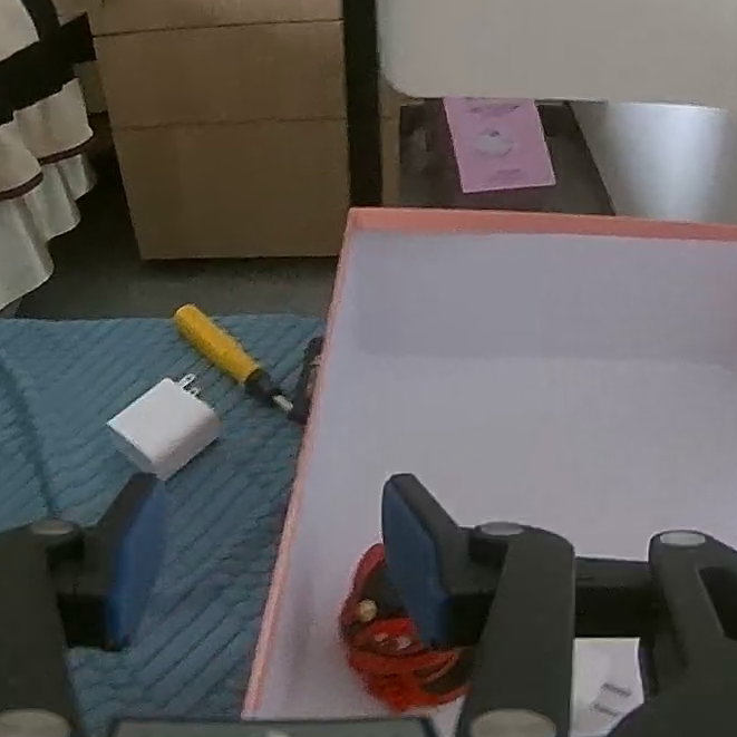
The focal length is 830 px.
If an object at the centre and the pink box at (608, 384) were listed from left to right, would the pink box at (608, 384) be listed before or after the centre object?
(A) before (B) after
B
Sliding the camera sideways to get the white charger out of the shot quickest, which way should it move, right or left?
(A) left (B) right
B
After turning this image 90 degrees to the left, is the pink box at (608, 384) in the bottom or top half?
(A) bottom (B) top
B
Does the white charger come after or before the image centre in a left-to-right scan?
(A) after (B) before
B
